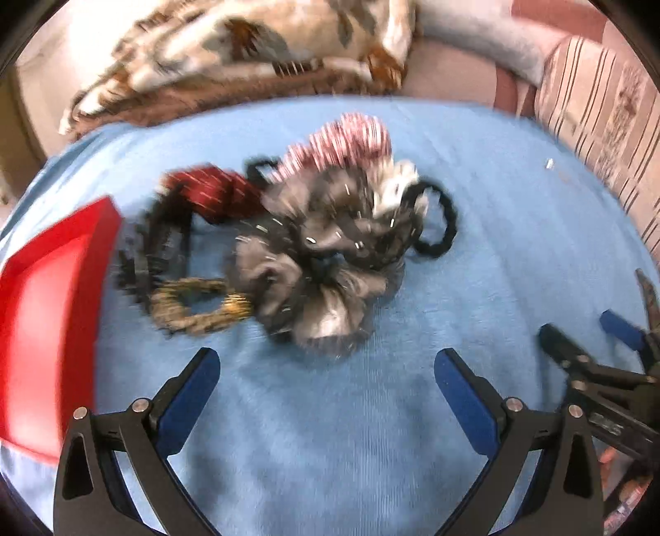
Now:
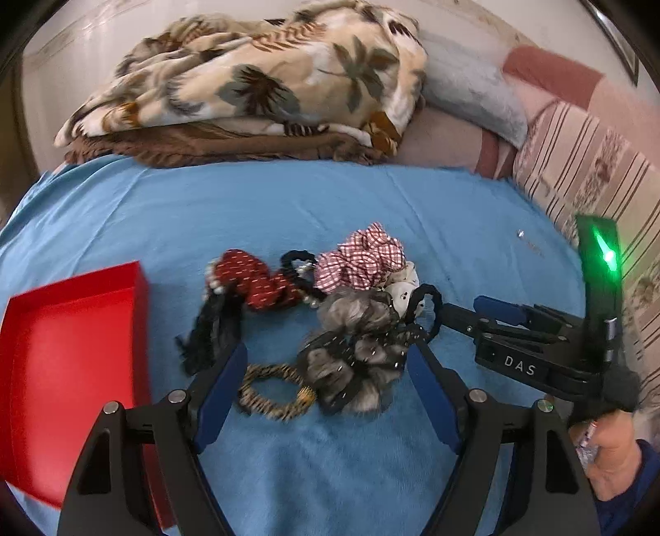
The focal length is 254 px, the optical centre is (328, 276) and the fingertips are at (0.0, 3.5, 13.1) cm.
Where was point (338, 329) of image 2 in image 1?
[283, 212]
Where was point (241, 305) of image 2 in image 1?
[192, 215]
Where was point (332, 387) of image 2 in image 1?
[272, 294]
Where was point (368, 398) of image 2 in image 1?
[331, 317]
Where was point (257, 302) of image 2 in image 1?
[203, 202]
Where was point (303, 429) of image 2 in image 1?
[241, 363]
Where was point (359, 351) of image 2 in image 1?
[305, 231]
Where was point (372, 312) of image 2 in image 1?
[329, 182]
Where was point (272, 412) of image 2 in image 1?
[183, 321]
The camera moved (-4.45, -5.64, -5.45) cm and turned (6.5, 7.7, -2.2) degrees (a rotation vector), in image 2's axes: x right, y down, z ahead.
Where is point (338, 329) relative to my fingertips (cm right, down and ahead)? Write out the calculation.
Same point in image 1: (283, 212)
Lens distortion: small
With the camera's turn undone = (283, 212) rotated by (-6.5, -7.7, 2.2) degrees = (250, 238)
Parallax in y = 238 - 329 = -91 px
Pixels from centre = 238 - 276 = -38 px
Depth = (focal length * move down - pixels from centre * move ahead) / parallax = (254 * (-5.64) - (-38) * (-5.45)) / (-91) = (-1432.56 - 207.1) / (-91) = -1639.66 / (-91) = 18.0 cm
Right of the camera = (x - centre x) * depth / focal length = (338 - 328) * 18.0 / 254 = 0.7 cm
Down from the camera = (y - centre y) * depth / focal length = (329 - 276) * 18.0 / 254 = 3.8 cm
Offset = (right, down, depth) - fingertips = (0.7, 3.8, 18.0) - (0.0, 3.5, 13.1) = (0.7, 0.3, 4.9) cm
Between the fingers? no
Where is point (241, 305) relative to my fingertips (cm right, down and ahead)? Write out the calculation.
Same point in image 1: (192, 215)
Lens distortion: too large to triangulate
Depth by eye: about 19.6 cm
Right of the camera: about -7.0 cm
Down from the camera: about 2.3 cm
Offset = (right, down, depth) - fingertips = (-7.0, 2.3, 19.6) - (0.0, 3.5, 13.1) = (-7.0, -1.2, 6.5) cm
Between the fingers? no
